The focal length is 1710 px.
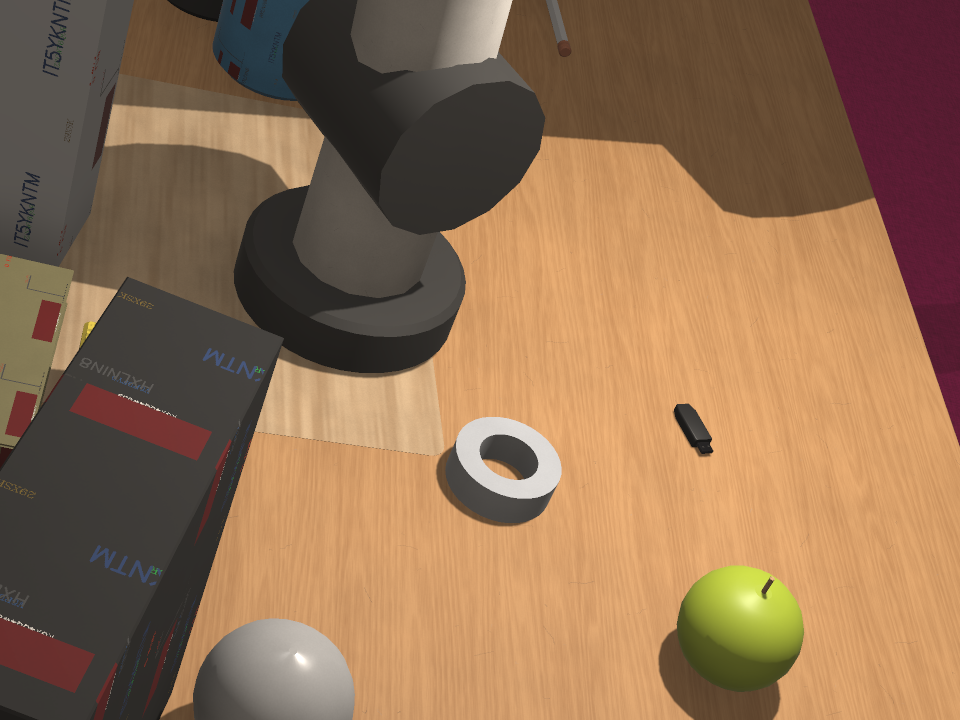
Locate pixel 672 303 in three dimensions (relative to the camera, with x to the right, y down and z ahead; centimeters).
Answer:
(11.9, -3.5, 105.7)

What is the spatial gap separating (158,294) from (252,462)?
0.867 feet

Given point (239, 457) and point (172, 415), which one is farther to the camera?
point (239, 457)

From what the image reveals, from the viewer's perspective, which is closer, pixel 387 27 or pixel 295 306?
pixel 387 27

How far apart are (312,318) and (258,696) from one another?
10.53 inches

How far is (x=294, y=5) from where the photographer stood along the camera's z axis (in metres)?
1.034

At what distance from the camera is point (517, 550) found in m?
0.861

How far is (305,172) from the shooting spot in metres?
1.038

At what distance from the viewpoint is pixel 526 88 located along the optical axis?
834mm

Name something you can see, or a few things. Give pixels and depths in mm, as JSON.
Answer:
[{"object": "plug", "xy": [693, 428], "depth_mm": 963}]

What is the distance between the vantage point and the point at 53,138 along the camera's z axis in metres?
0.848

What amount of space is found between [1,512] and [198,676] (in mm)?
214

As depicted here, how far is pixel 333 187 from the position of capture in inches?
34.68

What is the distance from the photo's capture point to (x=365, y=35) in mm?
823

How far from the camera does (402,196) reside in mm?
841

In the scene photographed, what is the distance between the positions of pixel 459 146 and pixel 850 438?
0.327 meters

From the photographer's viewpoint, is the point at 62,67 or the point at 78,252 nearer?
the point at 62,67

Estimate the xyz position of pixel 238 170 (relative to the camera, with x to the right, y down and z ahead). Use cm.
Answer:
(-14.4, -11.3, 101.9)
